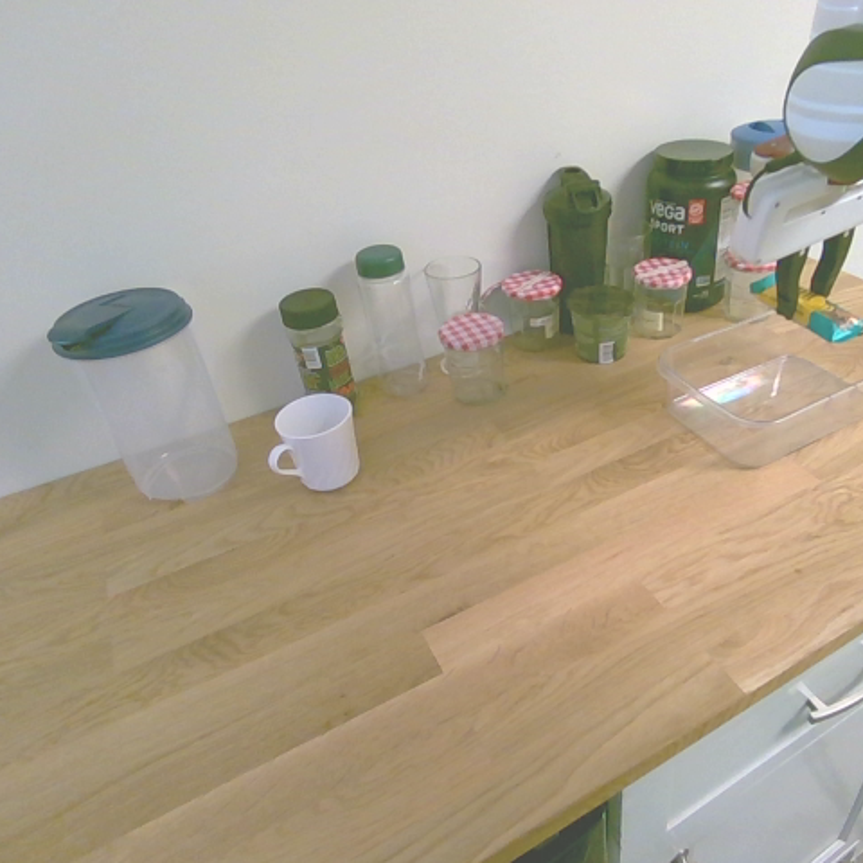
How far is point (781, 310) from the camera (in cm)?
76.1
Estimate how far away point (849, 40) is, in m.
0.451
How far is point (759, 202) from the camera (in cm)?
62.2
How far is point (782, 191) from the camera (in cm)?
61.4
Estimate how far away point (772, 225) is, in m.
0.633
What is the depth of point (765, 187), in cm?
61.9
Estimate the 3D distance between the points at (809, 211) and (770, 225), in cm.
4.8
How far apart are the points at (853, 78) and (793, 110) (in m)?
0.049
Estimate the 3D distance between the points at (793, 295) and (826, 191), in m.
0.118
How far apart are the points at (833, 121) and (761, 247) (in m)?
0.181
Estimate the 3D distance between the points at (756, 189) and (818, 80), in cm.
15.0
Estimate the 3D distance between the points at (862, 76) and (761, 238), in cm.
19.9
